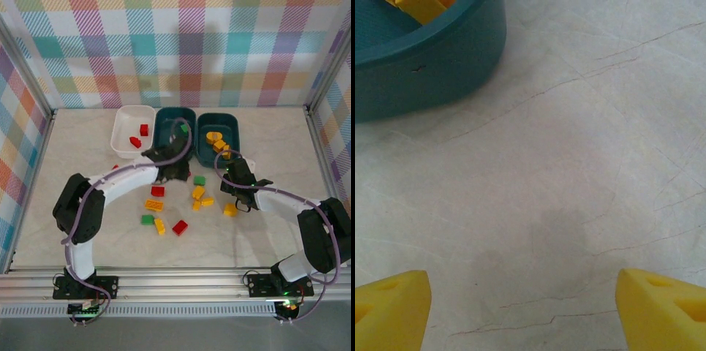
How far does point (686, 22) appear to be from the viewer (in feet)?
0.515

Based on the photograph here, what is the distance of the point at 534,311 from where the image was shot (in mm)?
134

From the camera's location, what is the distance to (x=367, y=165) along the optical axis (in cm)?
15.5

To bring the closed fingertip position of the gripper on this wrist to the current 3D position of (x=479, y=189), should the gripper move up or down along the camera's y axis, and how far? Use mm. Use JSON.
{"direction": "up", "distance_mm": 28}

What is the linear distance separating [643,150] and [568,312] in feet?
0.281

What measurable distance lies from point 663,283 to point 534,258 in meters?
0.069

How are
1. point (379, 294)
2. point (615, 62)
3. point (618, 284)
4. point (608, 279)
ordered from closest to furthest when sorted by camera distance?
point (379, 294), point (618, 284), point (608, 279), point (615, 62)

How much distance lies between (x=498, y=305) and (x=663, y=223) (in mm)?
88

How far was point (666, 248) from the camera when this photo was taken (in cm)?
13.5

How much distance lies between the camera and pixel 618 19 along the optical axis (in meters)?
0.160

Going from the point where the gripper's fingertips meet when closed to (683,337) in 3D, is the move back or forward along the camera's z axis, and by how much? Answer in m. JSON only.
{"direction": "back", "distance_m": 0.034}

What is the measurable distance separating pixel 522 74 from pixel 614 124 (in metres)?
0.056

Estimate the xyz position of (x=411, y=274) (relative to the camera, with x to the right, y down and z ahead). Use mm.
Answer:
(-35, 29, 83)

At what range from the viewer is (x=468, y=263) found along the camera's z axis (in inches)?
5.54

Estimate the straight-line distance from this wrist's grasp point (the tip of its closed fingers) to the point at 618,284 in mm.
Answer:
31

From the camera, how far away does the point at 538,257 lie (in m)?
0.139

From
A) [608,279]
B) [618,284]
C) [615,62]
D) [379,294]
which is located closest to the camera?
[379,294]

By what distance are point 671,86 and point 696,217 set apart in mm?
67

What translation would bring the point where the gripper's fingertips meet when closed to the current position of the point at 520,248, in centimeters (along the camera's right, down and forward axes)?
(-0.2, 0.1, 4.8)

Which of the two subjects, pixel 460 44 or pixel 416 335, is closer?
pixel 416 335

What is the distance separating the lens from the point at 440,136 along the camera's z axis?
15.5cm

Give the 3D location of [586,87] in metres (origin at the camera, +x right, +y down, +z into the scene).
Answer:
(0.030, -0.046, 0.154)

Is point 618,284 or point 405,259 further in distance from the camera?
point 405,259

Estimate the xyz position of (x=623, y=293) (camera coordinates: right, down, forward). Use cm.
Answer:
(2.8, 3.6, 8.9)

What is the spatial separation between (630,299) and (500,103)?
11.4 centimetres

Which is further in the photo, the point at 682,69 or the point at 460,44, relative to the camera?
the point at 682,69

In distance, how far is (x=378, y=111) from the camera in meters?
0.141
